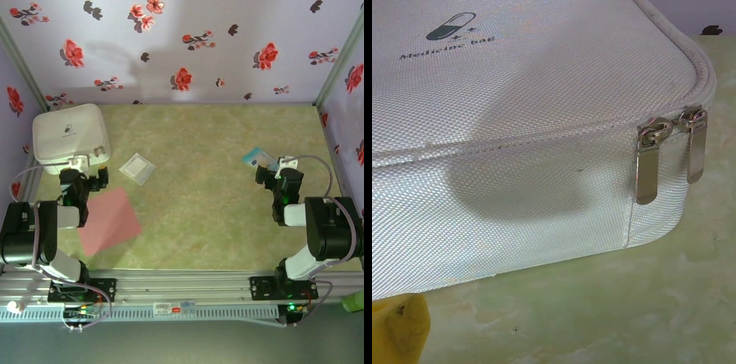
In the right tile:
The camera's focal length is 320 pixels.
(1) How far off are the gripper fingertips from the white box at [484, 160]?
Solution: About 6.0 centimetres straight-line.
